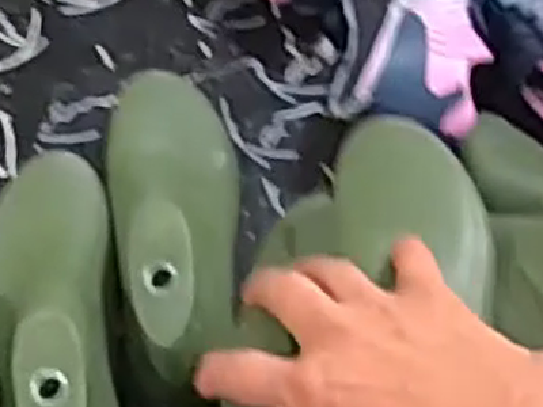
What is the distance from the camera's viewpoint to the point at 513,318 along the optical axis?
1.598 feet

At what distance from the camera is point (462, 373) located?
36.4 cm

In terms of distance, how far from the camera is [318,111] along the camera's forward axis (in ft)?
2.178

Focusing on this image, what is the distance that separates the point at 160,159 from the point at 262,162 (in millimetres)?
84

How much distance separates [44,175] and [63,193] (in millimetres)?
23

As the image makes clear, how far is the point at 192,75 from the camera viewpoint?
679 mm

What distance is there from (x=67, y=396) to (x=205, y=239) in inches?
4.58

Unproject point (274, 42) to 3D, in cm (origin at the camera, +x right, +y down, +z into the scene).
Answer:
(0.2, -10.6, 69.2)

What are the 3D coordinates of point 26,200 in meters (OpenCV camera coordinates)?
(-0.139, -0.002, 0.591)

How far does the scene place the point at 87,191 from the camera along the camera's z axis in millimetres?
592

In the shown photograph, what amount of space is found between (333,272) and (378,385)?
0.239ft

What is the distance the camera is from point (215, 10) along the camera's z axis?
28.03 inches

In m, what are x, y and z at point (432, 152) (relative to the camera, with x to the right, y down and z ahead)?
(0.078, -0.025, 0.514)

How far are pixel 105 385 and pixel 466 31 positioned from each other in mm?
280

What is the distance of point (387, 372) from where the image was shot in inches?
14.88

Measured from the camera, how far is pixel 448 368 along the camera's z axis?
37.0 centimetres

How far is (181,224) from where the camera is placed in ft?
1.706
